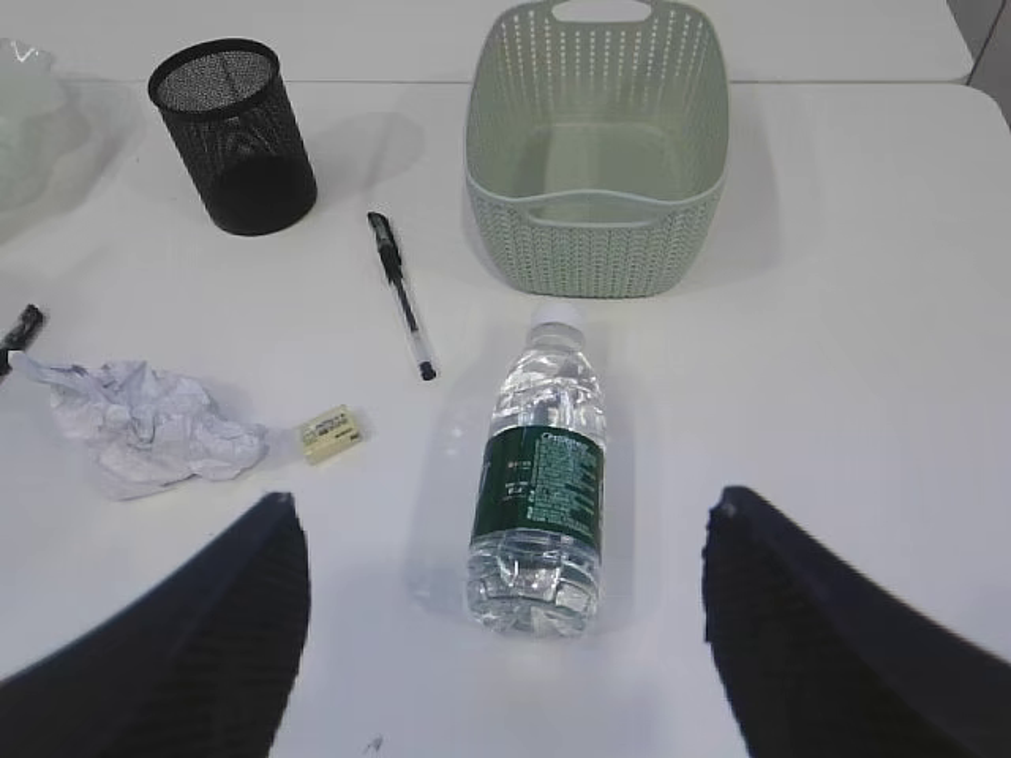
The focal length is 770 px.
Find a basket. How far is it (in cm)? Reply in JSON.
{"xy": [597, 122], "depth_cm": 59.4}
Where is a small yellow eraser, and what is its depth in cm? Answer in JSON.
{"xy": [332, 433], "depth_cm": 43.0}
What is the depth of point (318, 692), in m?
0.360
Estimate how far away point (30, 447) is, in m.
0.452
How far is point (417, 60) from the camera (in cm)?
67.1
